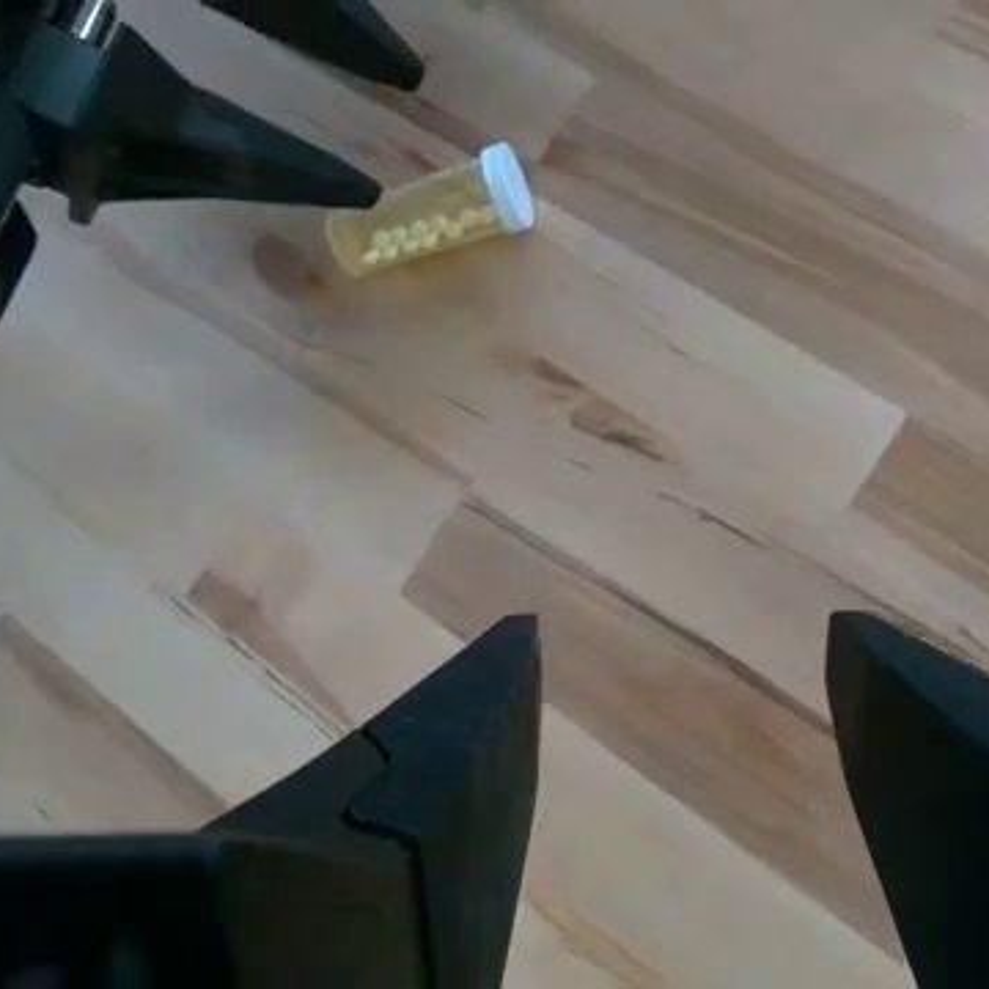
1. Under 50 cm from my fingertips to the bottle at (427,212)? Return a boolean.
True
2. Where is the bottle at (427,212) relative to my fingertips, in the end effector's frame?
Left by 7.3 cm; up by 4.0 cm; forward by 21.4 cm
